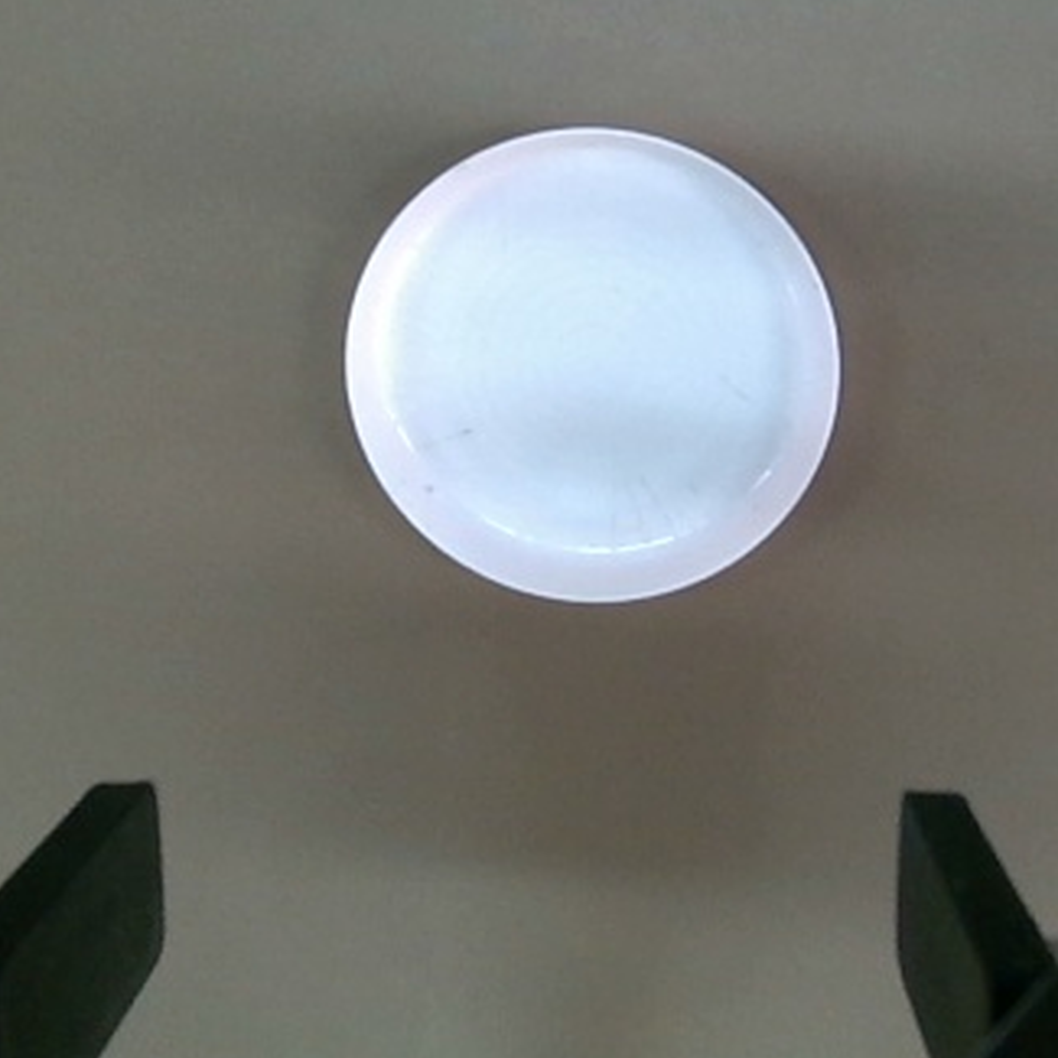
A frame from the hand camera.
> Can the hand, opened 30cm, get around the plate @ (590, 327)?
Yes
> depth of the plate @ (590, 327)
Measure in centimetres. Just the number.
47.8
